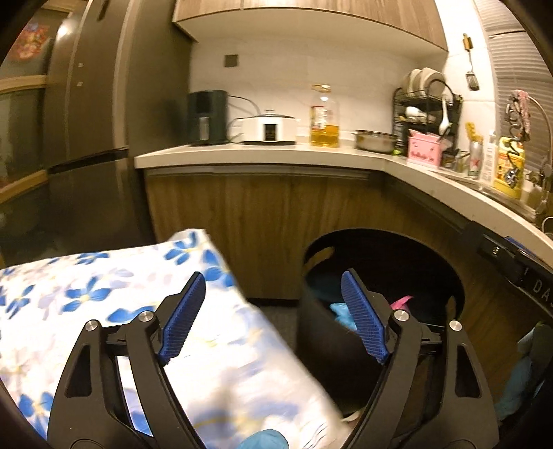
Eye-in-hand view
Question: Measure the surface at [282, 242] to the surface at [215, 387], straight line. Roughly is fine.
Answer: 28 inches

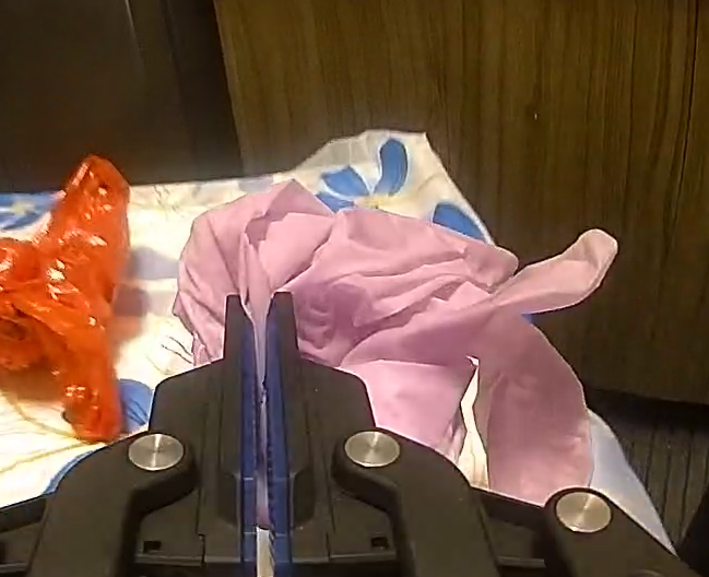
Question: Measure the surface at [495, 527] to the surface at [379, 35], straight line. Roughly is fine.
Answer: 30 inches

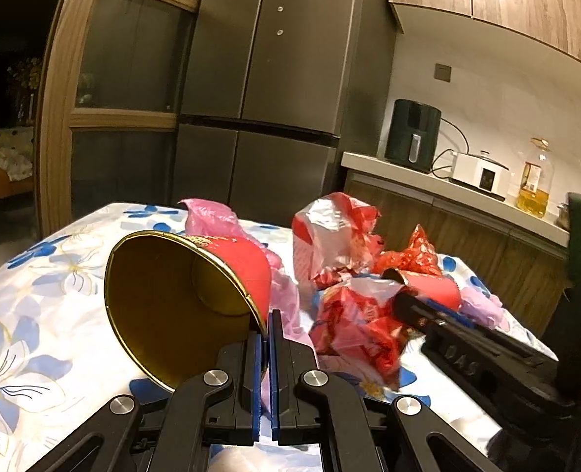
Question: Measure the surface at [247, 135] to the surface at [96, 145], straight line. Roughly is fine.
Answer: 23 inches

